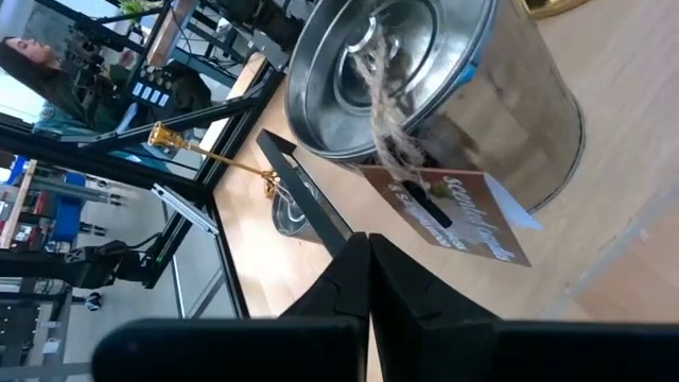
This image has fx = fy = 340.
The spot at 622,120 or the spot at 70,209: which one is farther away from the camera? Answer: The spot at 70,209.
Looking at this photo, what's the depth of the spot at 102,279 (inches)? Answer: 28.3 in.
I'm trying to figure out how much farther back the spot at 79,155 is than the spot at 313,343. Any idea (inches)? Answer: 20.5 in.
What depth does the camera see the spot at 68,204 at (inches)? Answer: 155.3 in.
